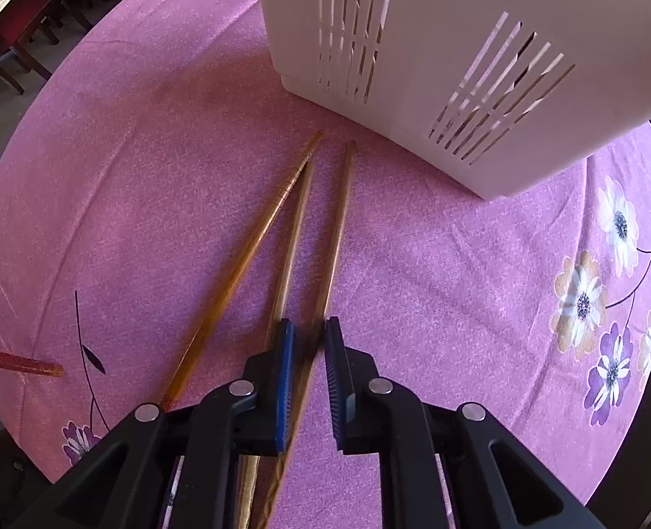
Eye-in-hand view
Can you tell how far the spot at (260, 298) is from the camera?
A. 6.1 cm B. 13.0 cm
B

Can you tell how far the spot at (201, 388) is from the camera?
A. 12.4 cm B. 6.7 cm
A

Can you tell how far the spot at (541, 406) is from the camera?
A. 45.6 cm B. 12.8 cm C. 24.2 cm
B

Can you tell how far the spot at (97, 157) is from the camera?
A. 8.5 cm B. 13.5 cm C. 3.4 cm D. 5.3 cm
B

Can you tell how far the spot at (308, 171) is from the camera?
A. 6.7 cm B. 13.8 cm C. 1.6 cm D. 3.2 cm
B

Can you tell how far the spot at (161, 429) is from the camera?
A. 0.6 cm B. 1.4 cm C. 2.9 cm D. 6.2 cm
D

